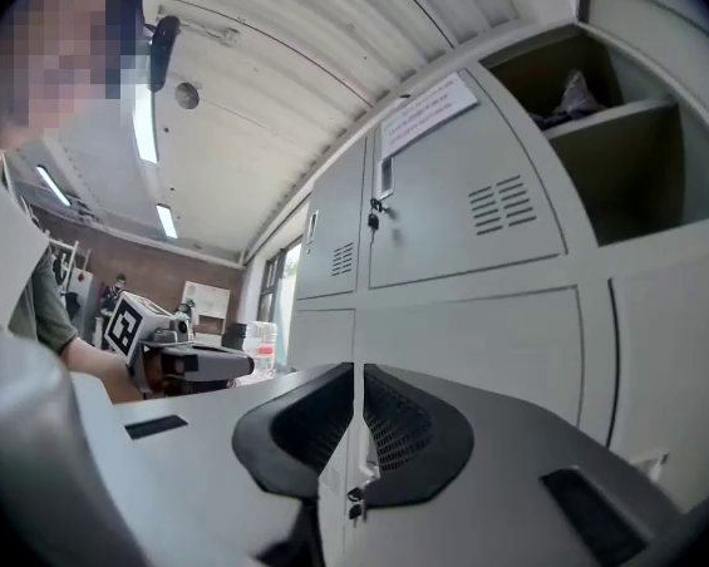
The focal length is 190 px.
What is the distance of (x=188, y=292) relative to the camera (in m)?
3.343

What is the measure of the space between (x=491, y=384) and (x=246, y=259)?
4661mm

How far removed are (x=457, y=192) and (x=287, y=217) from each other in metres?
2.511

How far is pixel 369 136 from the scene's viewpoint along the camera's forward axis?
413 millimetres

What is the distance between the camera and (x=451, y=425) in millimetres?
47

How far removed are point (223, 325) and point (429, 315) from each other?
4685mm

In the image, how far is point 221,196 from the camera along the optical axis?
86.58 inches

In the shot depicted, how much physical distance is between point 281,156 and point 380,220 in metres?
1.919

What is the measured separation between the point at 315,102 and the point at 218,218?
2643 mm

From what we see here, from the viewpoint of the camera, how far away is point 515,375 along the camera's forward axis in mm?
133

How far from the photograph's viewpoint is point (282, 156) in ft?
5.314

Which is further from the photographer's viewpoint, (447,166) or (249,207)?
(249,207)

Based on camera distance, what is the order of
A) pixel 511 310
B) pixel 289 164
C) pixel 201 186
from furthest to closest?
1. pixel 201 186
2. pixel 289 164
3. pixel 511 310

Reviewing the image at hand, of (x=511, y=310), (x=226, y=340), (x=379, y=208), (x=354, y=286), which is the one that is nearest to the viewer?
(x=511, y=310)

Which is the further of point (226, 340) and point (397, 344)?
point (226, 340)

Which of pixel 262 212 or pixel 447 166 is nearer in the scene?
pixel 447 166

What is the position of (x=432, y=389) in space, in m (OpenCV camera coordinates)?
(0.032, 0.045, 0.071)

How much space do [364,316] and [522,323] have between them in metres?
0.218

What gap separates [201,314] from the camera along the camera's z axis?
3476 millimetres

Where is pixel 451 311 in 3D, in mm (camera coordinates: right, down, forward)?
(108, 33, 197)

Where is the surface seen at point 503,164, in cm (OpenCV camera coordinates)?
(17.9, -14.0, 16.4)

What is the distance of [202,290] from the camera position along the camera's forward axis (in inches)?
138.49

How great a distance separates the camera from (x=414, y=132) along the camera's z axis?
288 millimetres
